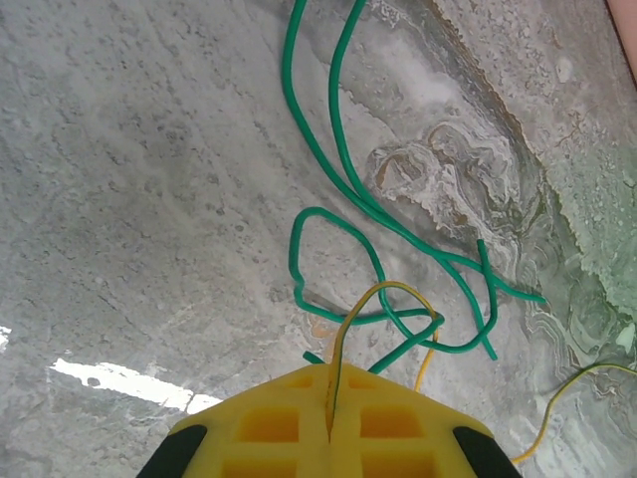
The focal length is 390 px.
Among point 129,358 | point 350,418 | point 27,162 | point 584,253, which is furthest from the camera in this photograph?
point 584,253

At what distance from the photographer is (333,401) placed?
0.233ft

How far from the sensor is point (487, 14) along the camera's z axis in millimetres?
150

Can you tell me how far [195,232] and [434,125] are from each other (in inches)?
3.81

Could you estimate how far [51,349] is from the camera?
0.11m

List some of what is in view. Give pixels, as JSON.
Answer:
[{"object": "thin yellow cable", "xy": [387, 284]}]

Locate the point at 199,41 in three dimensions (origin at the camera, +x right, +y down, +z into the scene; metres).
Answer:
(-0.035, -0.056, 0.110)

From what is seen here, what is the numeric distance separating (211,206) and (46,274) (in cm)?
4.8

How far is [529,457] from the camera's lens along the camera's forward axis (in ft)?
0.75

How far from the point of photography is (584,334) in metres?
0.23

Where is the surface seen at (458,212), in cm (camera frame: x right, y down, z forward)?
(5.7, -1.1, 16.4)

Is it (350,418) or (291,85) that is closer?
(350,418)

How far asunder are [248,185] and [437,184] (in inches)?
3.02

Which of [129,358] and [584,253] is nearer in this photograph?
[129,358]

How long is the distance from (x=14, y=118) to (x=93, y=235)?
0.112ft

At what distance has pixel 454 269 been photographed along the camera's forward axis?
0.17 metres

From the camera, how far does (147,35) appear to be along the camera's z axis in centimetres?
10.4

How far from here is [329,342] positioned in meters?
0.15
